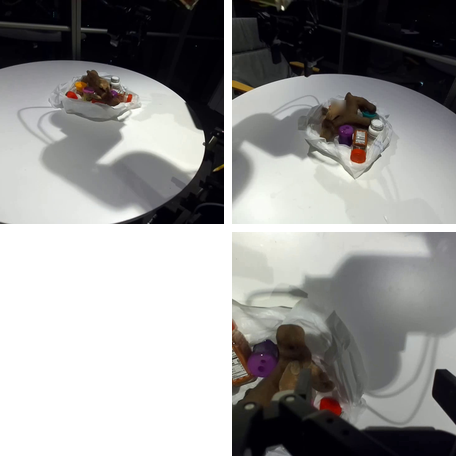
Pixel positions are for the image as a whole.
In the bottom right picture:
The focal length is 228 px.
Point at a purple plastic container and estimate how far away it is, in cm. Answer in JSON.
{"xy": [263, 359], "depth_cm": 34.9}
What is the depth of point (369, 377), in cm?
45.6
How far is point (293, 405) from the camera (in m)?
0.110
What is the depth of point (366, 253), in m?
0.358
